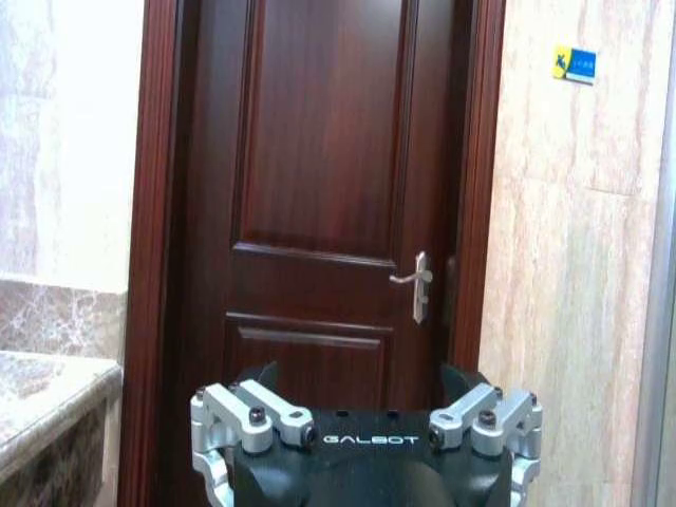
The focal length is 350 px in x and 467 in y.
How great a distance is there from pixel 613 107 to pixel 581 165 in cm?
14.9

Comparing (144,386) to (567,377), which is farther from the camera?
(567,377)

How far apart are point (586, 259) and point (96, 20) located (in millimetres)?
1252

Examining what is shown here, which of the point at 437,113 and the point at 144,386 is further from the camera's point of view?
the point at 437,113

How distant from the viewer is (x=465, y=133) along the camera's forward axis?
86.1 cm

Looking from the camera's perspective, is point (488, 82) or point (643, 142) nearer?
point (488, 82)

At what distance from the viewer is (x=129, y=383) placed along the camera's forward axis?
0.74 m

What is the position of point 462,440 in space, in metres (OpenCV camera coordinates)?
(0.045, 0.053, 0.131)

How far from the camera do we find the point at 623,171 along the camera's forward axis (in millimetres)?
905

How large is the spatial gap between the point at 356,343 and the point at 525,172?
1.789 feet

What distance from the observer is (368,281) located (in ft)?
3.00

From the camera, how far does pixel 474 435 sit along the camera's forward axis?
129mm

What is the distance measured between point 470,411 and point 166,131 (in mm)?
804

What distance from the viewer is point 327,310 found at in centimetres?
90.1

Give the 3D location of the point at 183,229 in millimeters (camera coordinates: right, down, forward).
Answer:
(-393, -52, 839)

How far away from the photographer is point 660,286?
35.16 inches

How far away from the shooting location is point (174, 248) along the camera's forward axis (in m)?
0.80

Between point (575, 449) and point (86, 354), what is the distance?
1187 mm

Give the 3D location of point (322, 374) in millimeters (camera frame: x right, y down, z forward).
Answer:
(-55, 229, 901)

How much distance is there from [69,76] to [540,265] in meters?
1.16

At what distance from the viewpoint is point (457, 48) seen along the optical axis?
924 mm
